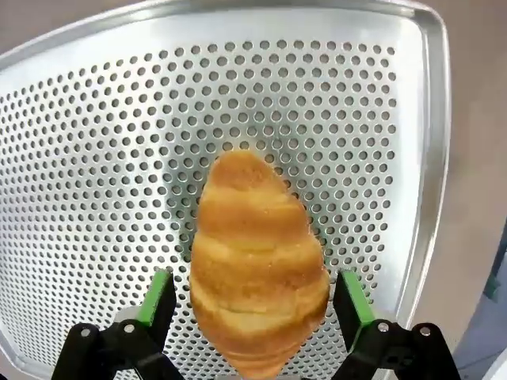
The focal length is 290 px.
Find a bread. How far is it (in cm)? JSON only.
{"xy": [257, 262], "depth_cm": 11.2}
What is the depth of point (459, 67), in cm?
12.3
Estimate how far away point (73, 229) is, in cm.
15.4
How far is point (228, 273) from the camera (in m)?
0.113
